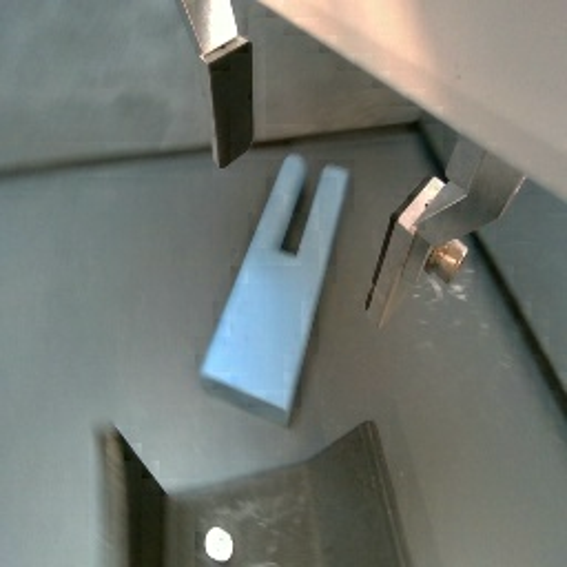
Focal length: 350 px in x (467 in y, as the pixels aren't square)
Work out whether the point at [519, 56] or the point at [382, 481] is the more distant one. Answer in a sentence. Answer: Depth comparison of the point at [519, 56] and the point at [382, 481]: the farther is the point at [382, 481].
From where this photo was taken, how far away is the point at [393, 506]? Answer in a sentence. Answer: Relative to the camera, the point at [393, 506] sits at a depth of 14.0 cm.
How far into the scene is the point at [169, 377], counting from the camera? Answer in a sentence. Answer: The point at [169, 377] lies at roughly 20.4 cm from the camera.
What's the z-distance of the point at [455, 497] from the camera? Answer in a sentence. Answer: The point at [455, 497] lies at roughly 17.5 cm from the camera.
